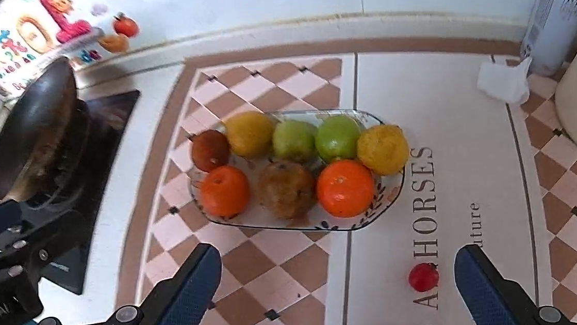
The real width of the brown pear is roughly 6.6 centimetres.
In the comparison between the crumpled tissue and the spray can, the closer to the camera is the spray can.
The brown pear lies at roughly 32.8 centimetres from the camera.
